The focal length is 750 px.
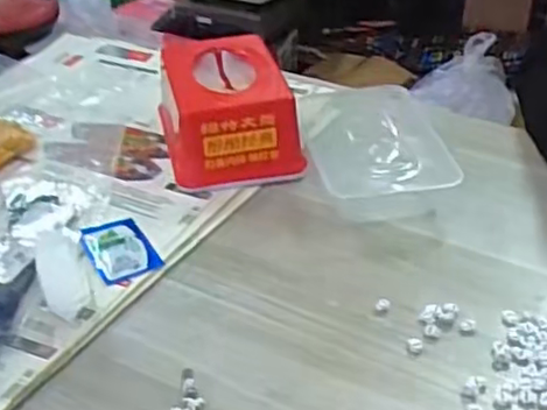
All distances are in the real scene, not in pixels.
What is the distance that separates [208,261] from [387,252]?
13.3 centimetres

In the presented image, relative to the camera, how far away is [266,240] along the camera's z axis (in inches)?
22.42

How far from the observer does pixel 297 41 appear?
184.5 cm

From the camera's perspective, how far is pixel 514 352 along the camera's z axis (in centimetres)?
47.6

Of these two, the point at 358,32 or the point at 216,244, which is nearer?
the point at 216,244

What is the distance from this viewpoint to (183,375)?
459mm

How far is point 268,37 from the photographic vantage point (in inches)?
70.55

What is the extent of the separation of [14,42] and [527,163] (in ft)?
1.815

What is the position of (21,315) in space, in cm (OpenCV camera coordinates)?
(-16.5, 7.2, 48.9)

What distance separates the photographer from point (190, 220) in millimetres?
579

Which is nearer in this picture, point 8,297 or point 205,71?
point 8,297

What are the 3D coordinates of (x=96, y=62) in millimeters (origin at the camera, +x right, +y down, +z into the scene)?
(-186, -150, 783)

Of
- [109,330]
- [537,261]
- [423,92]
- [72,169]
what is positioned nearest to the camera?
[109,330]

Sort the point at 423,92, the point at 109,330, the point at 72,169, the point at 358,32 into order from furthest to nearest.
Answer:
the point at 358,32 > the point at 423,92 > the point at 72,169 > the point at 109,330

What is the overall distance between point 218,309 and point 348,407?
0.116 metres

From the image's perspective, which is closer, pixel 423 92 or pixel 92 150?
pixel 92 150

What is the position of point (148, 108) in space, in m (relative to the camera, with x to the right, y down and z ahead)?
(-0.119, -0.092, 0.714)

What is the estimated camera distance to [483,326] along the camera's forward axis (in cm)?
49.7

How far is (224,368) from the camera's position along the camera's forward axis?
1.529 feet

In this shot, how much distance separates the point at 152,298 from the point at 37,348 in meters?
0.084

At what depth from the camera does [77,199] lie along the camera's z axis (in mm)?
592

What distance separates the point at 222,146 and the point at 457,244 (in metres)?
0.198

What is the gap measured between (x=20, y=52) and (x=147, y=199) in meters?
0.334
